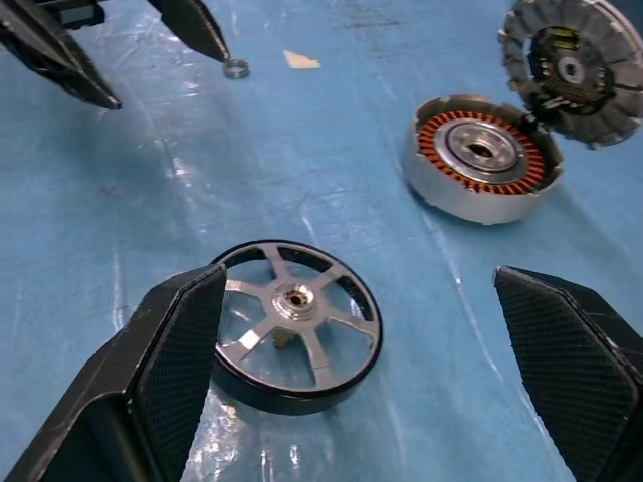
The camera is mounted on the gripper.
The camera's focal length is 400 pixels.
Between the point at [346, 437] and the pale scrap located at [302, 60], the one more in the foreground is the point at [346, 437].
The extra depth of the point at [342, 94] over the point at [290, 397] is 16 cm.
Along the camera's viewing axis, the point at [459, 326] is 20 cm out.
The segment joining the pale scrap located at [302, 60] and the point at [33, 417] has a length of 30 cm.
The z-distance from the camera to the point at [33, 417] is 16 cm.
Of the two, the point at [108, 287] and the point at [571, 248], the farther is the point at [571, 248].
